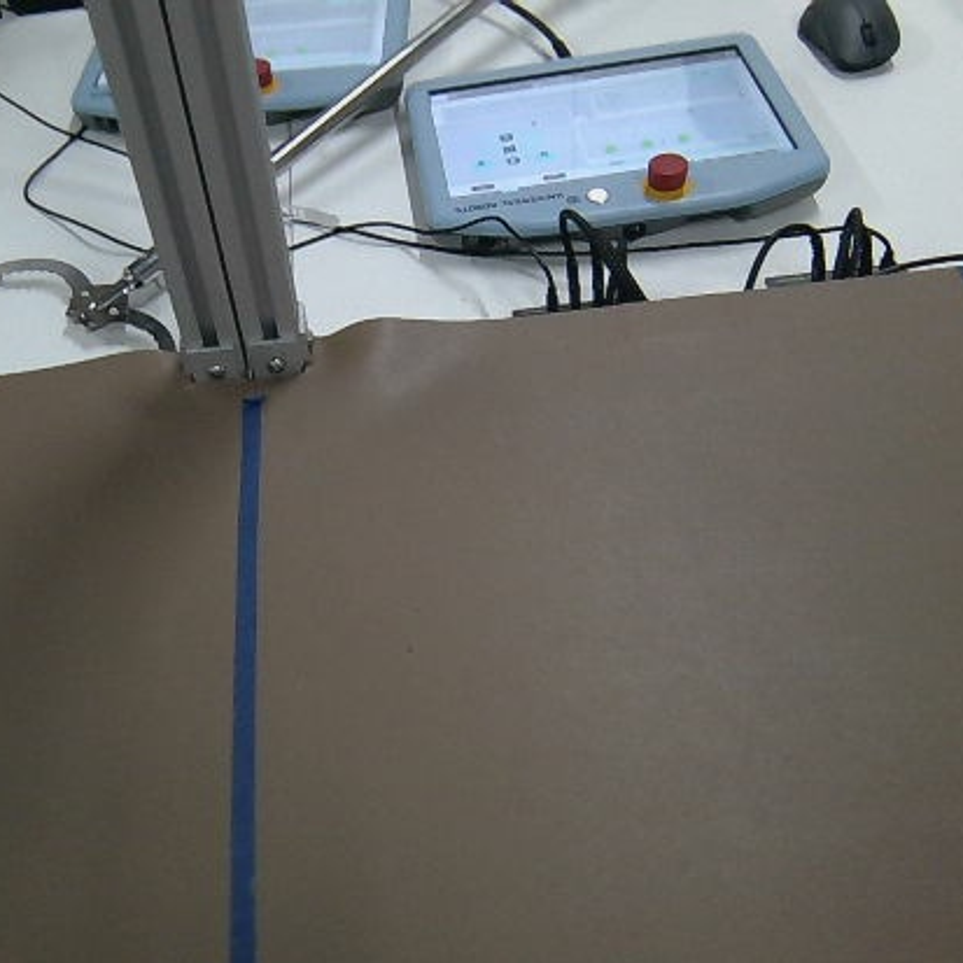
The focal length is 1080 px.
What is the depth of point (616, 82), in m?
0.888
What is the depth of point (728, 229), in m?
0.795
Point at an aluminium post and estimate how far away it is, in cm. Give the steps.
Location: (211, 187)
Edges: (140, 199), (277, 172)
Apparent span = sqrt((277 - 140)^2 + (199 - 172)^2) = 140 px
Real span: about 6.5 cm
Distance from the camera = focal length * real span / apparent span = 1080 * 6.5 / 140 = 50.1 cm
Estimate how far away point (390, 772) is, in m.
0.444
